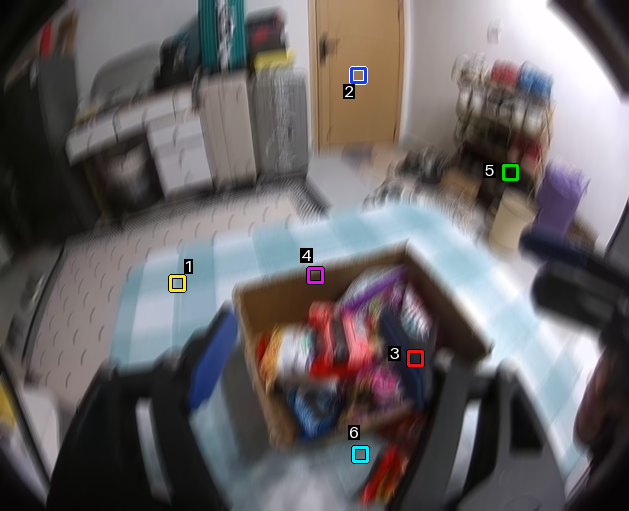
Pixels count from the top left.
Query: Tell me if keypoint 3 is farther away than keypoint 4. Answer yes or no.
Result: No
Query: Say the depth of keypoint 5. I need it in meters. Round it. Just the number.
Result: 1.22
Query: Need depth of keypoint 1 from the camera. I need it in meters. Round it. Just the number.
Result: 0.39
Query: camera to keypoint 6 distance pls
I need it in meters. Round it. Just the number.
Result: 0.20
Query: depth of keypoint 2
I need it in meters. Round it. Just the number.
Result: 1.81
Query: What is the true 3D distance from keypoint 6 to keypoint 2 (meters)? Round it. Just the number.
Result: 2.50
